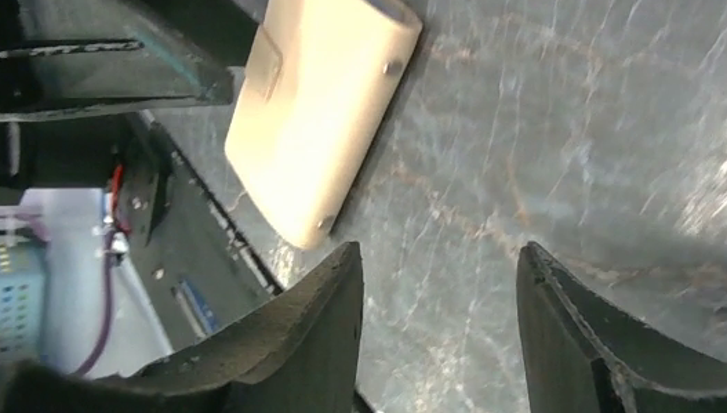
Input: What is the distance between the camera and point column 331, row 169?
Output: 0.233 m
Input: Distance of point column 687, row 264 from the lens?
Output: 0.133 m
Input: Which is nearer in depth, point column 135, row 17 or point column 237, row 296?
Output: point column 135, row 17
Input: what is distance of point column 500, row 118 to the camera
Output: 0.182 m
